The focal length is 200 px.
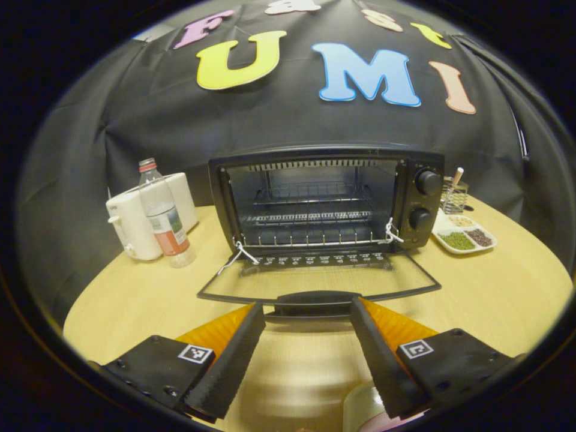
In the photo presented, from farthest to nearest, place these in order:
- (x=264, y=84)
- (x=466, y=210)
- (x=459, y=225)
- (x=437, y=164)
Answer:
1. (x=264, y=84)
2. (x=466, y=210)
3. (x=459, y=225)
4. (x=437, y=164)

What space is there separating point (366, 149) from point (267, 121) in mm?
423

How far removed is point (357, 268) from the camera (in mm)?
287

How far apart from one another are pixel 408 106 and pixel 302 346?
0.745m

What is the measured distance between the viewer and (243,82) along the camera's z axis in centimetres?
46.5

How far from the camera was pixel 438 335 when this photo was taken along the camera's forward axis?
56 mm

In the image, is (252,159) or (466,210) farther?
(466,210)

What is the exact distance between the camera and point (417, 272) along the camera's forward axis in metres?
0.245

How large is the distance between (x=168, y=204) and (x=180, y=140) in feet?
1.367

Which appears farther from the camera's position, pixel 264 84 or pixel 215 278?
pixel 264 84

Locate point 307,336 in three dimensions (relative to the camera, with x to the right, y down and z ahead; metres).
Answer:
(0.020, 0.162, 0.184)

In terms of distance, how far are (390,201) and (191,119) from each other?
66.7 centimetres

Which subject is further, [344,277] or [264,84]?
[264,84]

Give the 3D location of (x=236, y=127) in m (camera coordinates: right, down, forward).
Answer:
(-0.170, -0.323, 0.545)

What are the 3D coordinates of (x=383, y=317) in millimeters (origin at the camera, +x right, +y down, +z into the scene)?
(63, 78, 101)

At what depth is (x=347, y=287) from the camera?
0.253 m

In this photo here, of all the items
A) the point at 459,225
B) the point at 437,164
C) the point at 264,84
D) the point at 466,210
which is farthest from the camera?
the point at 264,84

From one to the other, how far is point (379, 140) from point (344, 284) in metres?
0.503

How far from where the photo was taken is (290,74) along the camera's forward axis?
45.2cm

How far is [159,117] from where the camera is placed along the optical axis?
0.512m

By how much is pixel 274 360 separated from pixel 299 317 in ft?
0.252

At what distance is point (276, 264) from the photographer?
0.327 meters

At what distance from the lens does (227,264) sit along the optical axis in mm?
333
